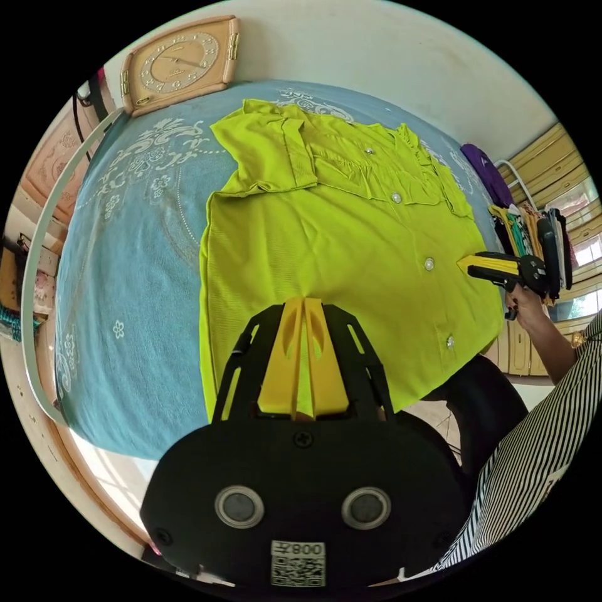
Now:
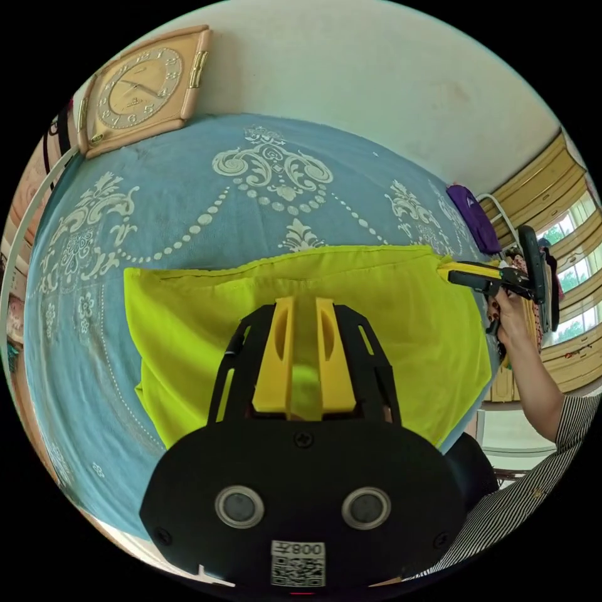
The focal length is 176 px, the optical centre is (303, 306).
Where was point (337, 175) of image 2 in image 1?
[357, 120]
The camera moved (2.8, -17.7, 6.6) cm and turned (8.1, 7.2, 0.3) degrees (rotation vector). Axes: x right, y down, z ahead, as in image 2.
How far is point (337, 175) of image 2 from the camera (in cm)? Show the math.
Match in image 1: (357, 120)
Lens distortion: too large to triangulate
Estimated depth ~ 32.9 cm
